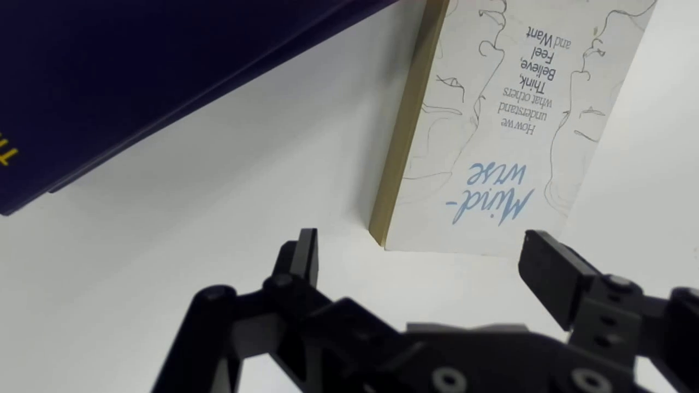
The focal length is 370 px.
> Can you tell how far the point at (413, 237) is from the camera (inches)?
9.7 inches.
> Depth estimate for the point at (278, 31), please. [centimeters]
15.8 centimeters.
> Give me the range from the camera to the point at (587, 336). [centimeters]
8.6 centimeters.
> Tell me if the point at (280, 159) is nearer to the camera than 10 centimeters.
No.
